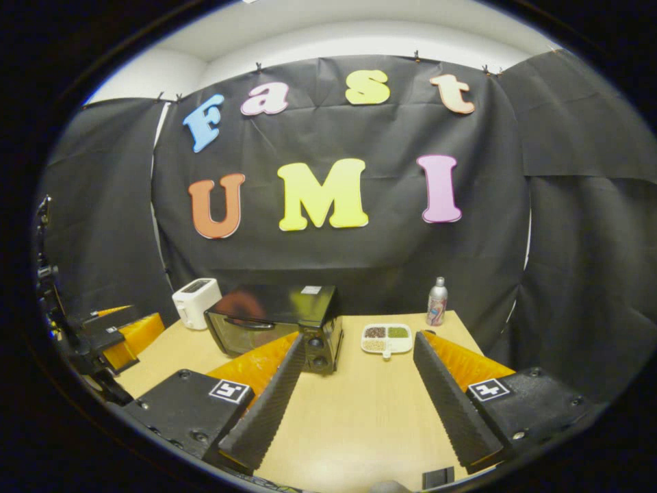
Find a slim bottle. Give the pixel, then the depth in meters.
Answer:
(436,302), 0.648 meters

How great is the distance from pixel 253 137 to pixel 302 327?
909mm

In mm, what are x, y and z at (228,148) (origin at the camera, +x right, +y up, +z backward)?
(-499, 527, -885)

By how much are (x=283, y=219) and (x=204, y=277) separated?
58.8 cm

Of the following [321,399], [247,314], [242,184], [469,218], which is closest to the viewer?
[321,399]

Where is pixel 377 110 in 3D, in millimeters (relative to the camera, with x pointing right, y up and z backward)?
(186, 668, -762)

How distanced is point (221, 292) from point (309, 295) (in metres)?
0.647

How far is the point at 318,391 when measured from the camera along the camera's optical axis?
43.6 cm

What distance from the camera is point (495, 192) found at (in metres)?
0.708

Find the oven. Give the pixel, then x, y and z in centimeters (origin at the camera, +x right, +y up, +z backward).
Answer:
[275, 325], at (-13.0, -20.9, -48.1)

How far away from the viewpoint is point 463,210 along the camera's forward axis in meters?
0.759

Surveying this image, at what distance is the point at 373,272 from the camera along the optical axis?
884 mm

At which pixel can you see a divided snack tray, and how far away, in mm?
(387,337), 624 mm

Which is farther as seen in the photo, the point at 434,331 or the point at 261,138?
the point at 261,138

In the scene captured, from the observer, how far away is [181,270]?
1.066 meters

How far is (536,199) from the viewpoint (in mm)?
596

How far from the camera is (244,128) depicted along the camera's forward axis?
2.781 ft

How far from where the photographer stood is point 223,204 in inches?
37.18

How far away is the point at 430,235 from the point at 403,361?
0.549m
